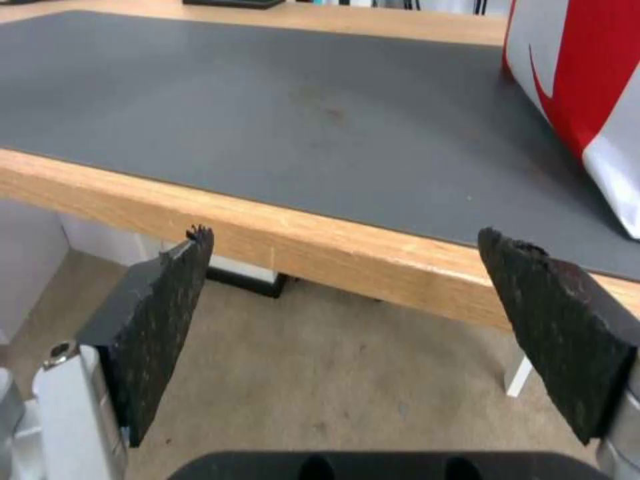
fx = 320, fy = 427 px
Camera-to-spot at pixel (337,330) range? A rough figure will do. 1162 millimetres or so.
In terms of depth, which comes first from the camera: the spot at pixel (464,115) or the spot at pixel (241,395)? The spot at pixel (464,115) is closest.
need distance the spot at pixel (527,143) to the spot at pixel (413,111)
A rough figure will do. Close to 94 millimetres.
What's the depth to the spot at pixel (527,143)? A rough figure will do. That's 252 millimetres.
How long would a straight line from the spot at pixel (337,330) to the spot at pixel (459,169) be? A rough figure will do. I'd say 975 millimetres.
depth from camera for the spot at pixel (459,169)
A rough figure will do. Looks like 227 millimetres.
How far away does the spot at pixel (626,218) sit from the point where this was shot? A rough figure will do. 174 millimetres, roughly.
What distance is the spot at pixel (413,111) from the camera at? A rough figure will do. About 296 millimetres from the camera.
